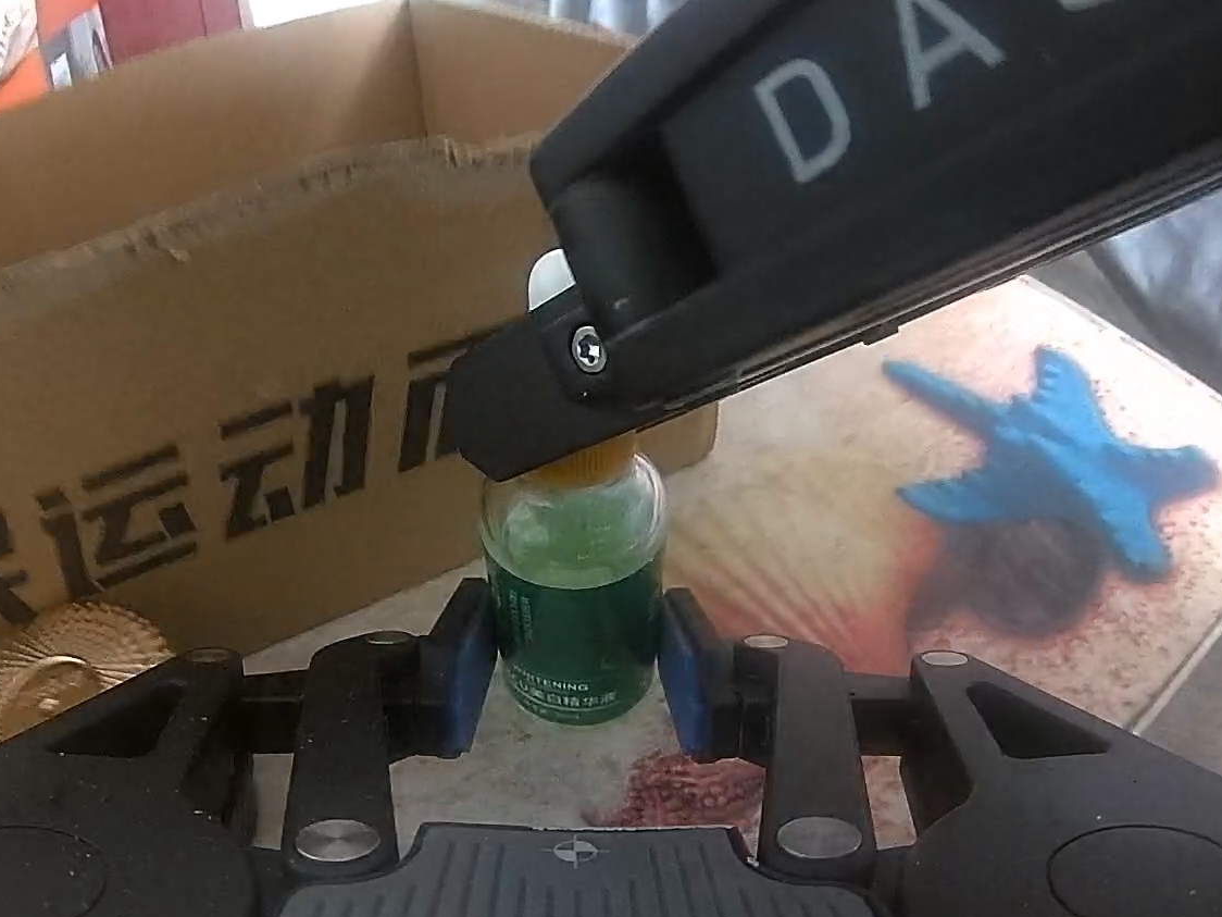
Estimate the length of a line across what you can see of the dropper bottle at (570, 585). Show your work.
True size ≈ 2.7 cm
Edge pixels: (493, 599), (661, 570)
Size in the image = √((661 - 493)² + (599 - 570)²) = 170 px
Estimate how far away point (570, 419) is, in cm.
9.4
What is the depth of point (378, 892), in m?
0.054
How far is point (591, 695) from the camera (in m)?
0.133
